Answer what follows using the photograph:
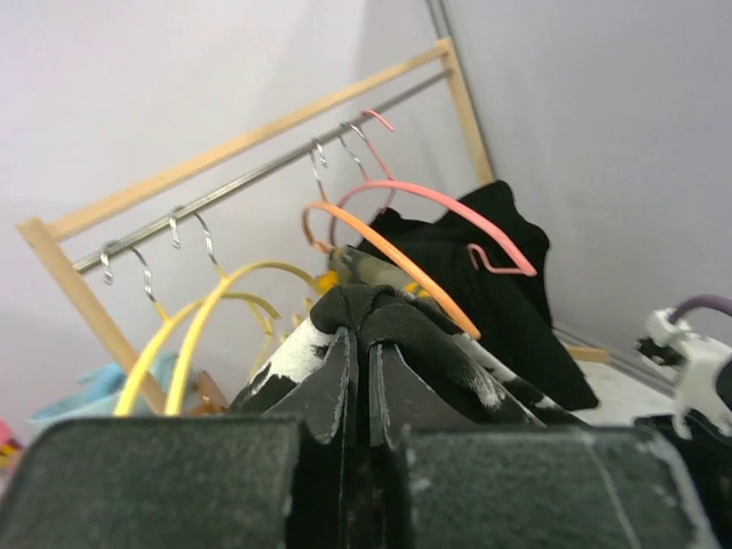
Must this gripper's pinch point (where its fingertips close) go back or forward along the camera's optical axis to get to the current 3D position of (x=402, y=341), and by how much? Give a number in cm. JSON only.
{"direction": "back", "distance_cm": 2.2}

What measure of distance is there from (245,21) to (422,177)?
42.3cm

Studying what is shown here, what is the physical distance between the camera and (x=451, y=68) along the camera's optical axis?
66.2cm

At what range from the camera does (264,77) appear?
0.780 meters

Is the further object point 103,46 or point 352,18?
point 352,18

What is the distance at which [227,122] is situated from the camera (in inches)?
30.57

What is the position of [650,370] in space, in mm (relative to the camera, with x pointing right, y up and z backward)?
(467, -158, -745)

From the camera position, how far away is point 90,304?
1.099 feet

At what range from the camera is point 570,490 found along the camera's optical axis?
0.031m

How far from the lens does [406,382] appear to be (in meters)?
0.093

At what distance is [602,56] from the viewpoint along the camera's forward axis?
1.899ft

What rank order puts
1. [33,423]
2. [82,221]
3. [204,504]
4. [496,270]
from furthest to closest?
[33,423], [496,270], [82,221], [204,504]

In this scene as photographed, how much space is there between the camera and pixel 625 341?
80.8 centimetres

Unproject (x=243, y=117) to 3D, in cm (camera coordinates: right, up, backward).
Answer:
(-22.7, 27.9, -78.4)

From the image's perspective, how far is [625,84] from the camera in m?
0.568

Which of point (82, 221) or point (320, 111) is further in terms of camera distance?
point (320, 111)

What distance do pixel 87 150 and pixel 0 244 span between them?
20.1 centimetres

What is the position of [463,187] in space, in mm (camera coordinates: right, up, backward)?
(193, 188, -947)

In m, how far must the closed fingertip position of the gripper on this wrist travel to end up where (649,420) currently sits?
0.266

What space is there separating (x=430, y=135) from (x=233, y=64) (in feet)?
1.262

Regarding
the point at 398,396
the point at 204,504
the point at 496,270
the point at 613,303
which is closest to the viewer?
the point at 204,504

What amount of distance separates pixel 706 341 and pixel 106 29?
854 millimetres

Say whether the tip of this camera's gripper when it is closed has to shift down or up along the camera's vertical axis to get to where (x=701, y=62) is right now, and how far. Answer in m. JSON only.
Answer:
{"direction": "up", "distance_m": 0.249}

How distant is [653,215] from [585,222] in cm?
13.7

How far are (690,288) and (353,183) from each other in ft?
1.913

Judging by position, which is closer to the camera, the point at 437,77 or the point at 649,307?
the point at 437,77

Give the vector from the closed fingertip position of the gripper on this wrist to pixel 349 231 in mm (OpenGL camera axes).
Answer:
(-43, 105, -726)
